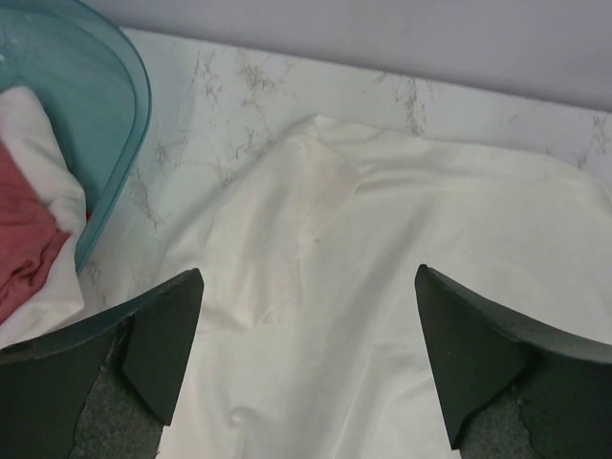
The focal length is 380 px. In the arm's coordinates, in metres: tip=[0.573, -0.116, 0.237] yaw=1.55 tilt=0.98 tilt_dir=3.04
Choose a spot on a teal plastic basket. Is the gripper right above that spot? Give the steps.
Teal plastic basket: at (60, 50)
Spot straight below the gripper: (284, 272)
Gap right in the image ≈ -0.201 m
Gap up in the image ≈ 0.197 m
Image right, in the arm's axes = (cos(yaw), sin(yaw)) = (cos(1.55), sin(1.55)) = (0.021, 1.000)
Image up, in the arm's axes = (-sin(yaw), cos(yaw)) = (-1.000, 0.021)
Move = gap right × image right + gap up × image up = -0.201 × (0.021, 1.000) + 0.197 × (-1.000, 0.021) = (-0.201, -0.197) m
Target = tip + move = (0.573, -0.116) + (-0.201, -0.197) = (0.372, -0.313) m
Distance to move = √((-0.201)² + (-0.197)²) = 0.281 m
Lined up (within 0.02 m)? 0.281 ≥ 0.02, so no
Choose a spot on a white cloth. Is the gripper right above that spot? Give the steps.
White cloth: at (26, 134)
Spot straight below the gripper: (284, 272)
Gap right in the image ≈ -0.220 m
Gap up in the image ≈ 0.116 m
Image right, in the arm's axes = (cos(yaw), sin(yaw)) = (cos(1.55), sin(1.55)) = (0.021, 1.000)
Image up, in the arm's axes = (-sin(yaw), cos(yaw)) = (-1.000, 0.021)
Move = gap right × image right + gap up × image up = -0.220 × (0.021, 1.000) + 0.116 × (-1.000, 0.021) = (-0.121, -0.218) m
Target = tip + move = (0.573, -0.116) + (-0.121, -0.218) = (0.452, -0.334) m
Distance to move = √((-0.121)² + (-0.218)²) = 0.249 m
Lined up (within 0.02 m)? 0.249 ≥ 0.02, so no
